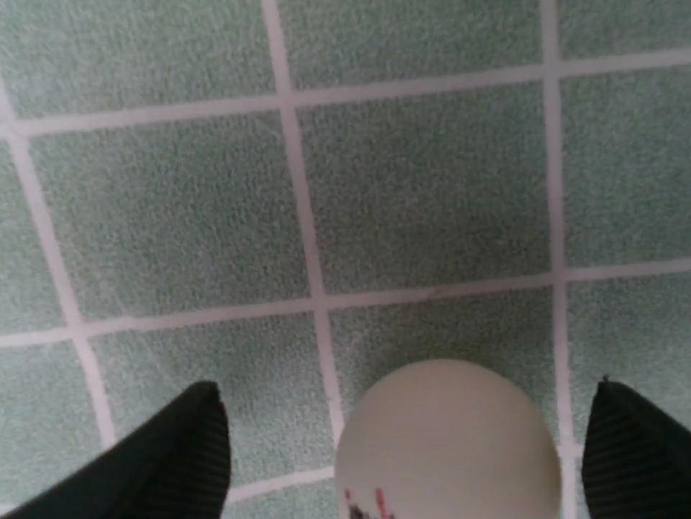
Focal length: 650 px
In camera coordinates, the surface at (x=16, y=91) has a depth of 12.0 centimetres.
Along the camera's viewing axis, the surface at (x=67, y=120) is 12.1 centimetres out.
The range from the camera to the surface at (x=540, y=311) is 12.8 centimetres.
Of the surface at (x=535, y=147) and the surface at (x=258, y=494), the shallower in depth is the surface at (x=535, y=147).
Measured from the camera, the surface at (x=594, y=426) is 11.0 centimetres away.
